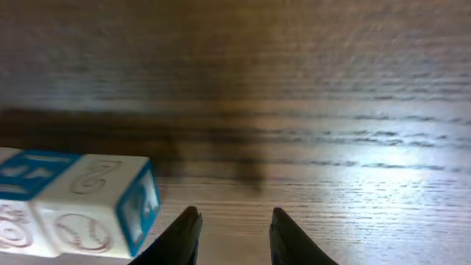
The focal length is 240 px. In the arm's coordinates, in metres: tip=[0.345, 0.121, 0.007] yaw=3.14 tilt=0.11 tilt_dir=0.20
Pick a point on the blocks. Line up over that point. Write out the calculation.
Blocks: pixel (81, 213)
Where the gripper would land: (236, 194)
Error right in the image ≈ -0.050 m
Error up in the image ≈ 0.013 m, after correcting for the viewing angle (in raw pixels, the point is below the landing spot)
Image right, in the arm's axes = (cos(yaw), sin(yaw)) = (cos(3.14), sin(3.14)) = (-1.000, 0.002)
Image up, in the arm's axes = (-sin(yaw), cos(yaw)) = (-0.002, -1.000)
Move = error right * image right + error up * image up = -0.050 * (-1.000, 0.002) + 0.013 * (-0.002, -1.000) = (0.050, -0.013) m
Goal = tip + move = (0.345, 0.121) + (0.050, -0.013) = (0.395, 0.108) m
Distance to move = sqrt(0.050^2 + (-0.013)^2) = 0.052 m
Lined up already (within 0.02 m)? 0.052 >= 0.02, so no
